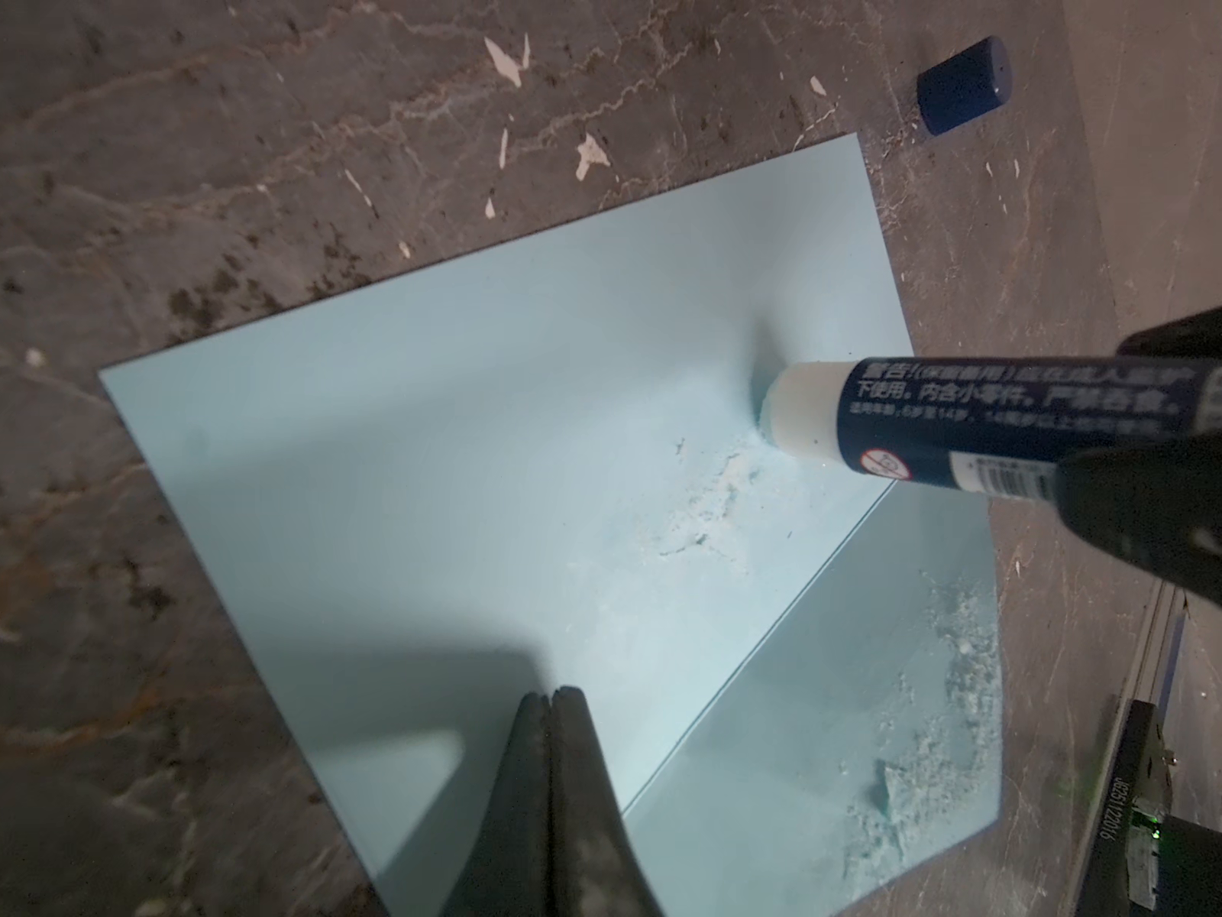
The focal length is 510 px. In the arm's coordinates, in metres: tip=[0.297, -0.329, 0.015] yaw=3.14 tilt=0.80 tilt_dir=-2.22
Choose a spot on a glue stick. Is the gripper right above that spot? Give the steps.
Glue stick: at (973, 425)
Spot straight below the gripper: (535, 721)
Gap right in the picture ~ 0.062 m
Gap up in the picture ~ 0.051 m
Picture right, in the arm's axes = (cos(yaw), sin(yaw)) = (cos(3.14), sin(3.14)) = (-1.000, 0.002)
Picture up, in the arm's axes = (-sin(yaw), cos(yaw)) = (-0.002, -1.000)
Move = gap right * picture right + gap up * picture up = 0.062 * (-1.000, 0.002) + 0.051 * (-0.002, -1.000) = (-0.062, -0.051) m
New position = tip + move = (0.297, -0.329) + (-0.062, -0.051) = (0.235, -0.380) m
Distance to move = sqrt((-0.062)**2 + (-0.051)**2) = 0.080 m
Lined up (within 0.02 m)? 0.080 >= 0.02, so no
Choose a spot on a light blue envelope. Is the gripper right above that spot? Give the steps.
Light blue envelope: at (484, 498)
Spot straight below the gripper: (535, 721)
Gap right in the picture ~ -0.012 m
Gap up in the picture ~ 0.040 m
Picture right, in the arm's axes = (cos(yaw), sin(yaw)) = (cos(3.14), sin(3.14)) = (-1.000, 0.002)
Picture up, in the arm's axes = (-sin(yaw), cos(yaw)) = (-0.002, -1.000)
Move = gap right * picture right + gap up * picture up = -0.012 * (-1.000, 0.002) + 0.040 * (-0.002, -1.000) = (0.012, -0.040) m
New position = tip + move = (0.297, -0.329) + (0.012, -0.040) = (0.309, -0.369) m
Distance to move = sqrt(0.012**2 + (-0.040)**2) = 0.042 m
Lined up (within 0.02 m)? 0.042 >= 0.02, so no
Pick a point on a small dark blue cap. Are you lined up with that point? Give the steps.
Small dark blue cap: at (962, 87)
Spot straight below the gripper: (535, 721)
Gap right in the picture ~ 0.188 m
Gap up in the picture ~ 0.195 m
Picture right, in the arm's axes = (cos(yaw), sin(yaw)) = (cos(3.14), sin(3.14)) = (-1.000, 0.002)
Picture up, in the arm's axes = (-sin(yaw), cos(yaw)) = (-0.002, -1.000)
Move = gap right * picture right + gap up * picture up = 0.188 * (-1.000, 0.002) + 0.195 * (-0.002, -1.000) = (-0.188, -0.195) m
New position = tip + move = (0.297, -0.329) + (-0.188, -0.195) = (0.109, -0.524) m
Distance to move = sqrt((-0.188)**2 + (-0.195)**2) = 0.271 m
Lined up (within 0.02 m)? 0.271 >= 0.02, so no
